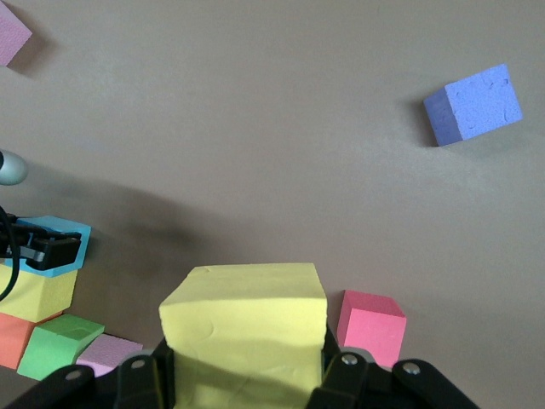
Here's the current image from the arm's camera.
Question: For this image, determine the depth of pixel 500,79. (Unit: centimeters) Round it. Number only.
Answer: 32

Question: Can you measure pixel 40,135 to pixel 458,25 in centimeters? Round it. Number only.
Answer: 55

Question: the depth at pixel 40,135 in centimeters? Round it. Number only.
Answer: 44

Question: Given 22 cm, is pixel 397,97 nearer the camera than that? True or false?
Answer: false

Question: What distance is pixel 461,267 from the camera at in centimeters? Round it. Number only.
Answer: 40

Question: I'm wondering how far pixel 338,16 is from pixel 500,79. (Unit: centimeters) Round it. Number only.
Answer: 19

Question: Pixel 338,16: more than 30 cm from the lens or not? True or false?
Answer: true

Question: So how far is pixel 415,17 from pixel 397,97 in centimeters? Round it. Number only.
Answer: 9

